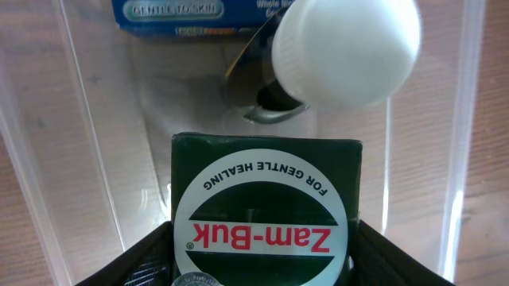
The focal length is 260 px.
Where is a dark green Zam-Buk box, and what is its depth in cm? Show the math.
Position in the image: (266, 189)
Edges: (172, 208), (357, 215)
Size in pixels = √((357 − 172)² + (215 − 208)²) = 185 px
True size ≈ 5.8 cm
Depth = focal length × true size ÷ size in pixels = 260 × 5.8 ÷ 185 = 8.2 cm
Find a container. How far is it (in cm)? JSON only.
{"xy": [105, 90], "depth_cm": 14.8}
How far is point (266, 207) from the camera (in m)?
0.080
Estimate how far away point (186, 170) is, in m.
0.081
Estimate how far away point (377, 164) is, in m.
0.197
